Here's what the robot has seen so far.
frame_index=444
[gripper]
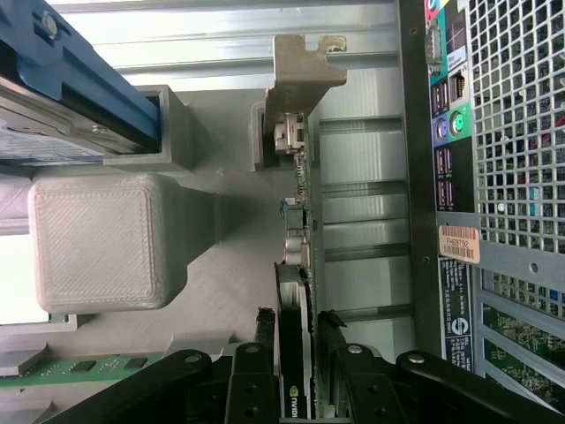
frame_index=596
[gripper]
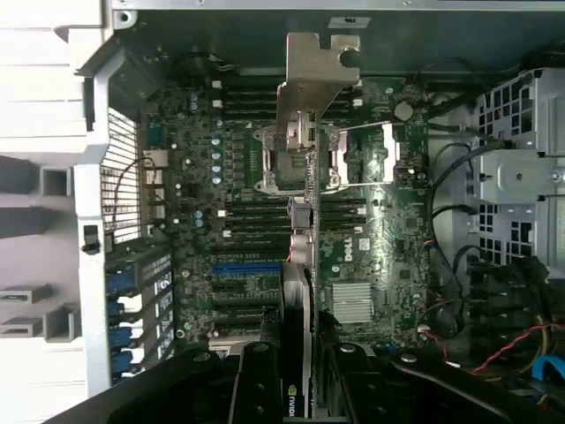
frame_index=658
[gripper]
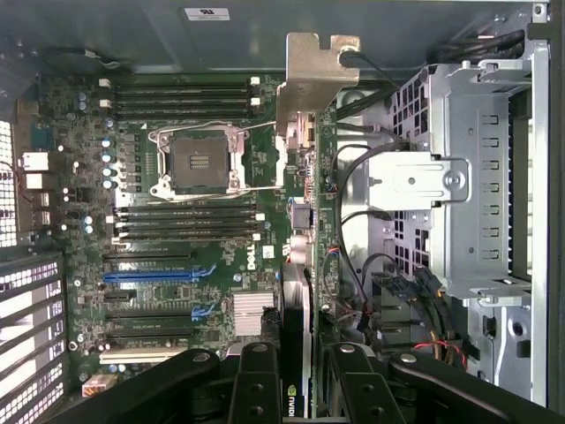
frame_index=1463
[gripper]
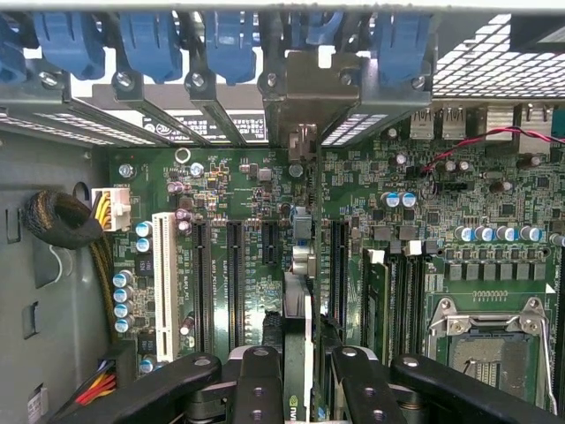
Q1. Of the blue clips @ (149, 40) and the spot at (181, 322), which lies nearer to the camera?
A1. blue clips @ (149, 40)

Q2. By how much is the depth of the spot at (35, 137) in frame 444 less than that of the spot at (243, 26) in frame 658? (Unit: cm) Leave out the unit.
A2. 13.8

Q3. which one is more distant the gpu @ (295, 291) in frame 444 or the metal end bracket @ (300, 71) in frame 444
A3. gpu

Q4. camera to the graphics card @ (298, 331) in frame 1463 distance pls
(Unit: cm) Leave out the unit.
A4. 12.9

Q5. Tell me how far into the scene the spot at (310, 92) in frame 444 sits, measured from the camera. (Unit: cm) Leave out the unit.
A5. 9.9

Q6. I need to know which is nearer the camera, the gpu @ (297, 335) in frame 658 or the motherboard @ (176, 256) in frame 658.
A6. gpu

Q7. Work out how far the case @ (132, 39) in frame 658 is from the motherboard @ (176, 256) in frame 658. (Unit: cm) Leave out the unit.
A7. 20.1

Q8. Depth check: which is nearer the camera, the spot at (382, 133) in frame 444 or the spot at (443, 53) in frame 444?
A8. spot at (443, 53) in frame 444

